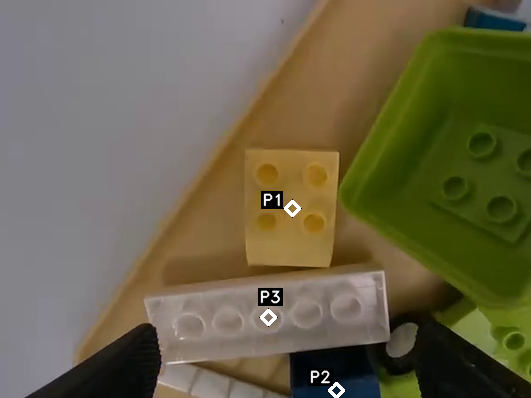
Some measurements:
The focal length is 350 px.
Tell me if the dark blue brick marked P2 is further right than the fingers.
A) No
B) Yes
B
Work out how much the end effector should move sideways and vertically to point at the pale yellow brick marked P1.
2 mm right, 17 mm up
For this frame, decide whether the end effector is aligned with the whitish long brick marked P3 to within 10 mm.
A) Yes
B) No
B
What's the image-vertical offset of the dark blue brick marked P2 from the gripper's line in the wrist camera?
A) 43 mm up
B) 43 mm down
B
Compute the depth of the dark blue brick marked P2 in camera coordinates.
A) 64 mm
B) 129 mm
B
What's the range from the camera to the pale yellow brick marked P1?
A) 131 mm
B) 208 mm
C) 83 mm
A
